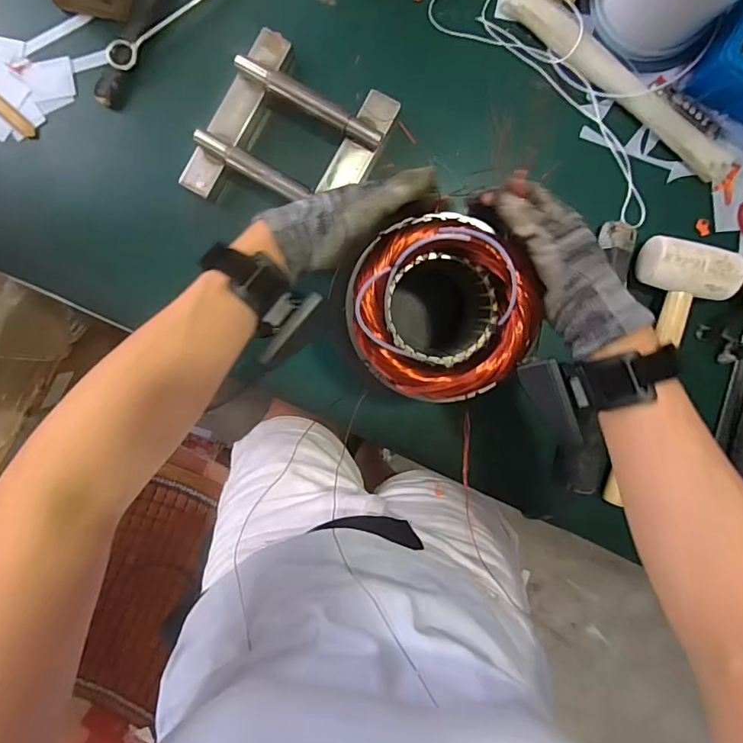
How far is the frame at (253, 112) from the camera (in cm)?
52.5
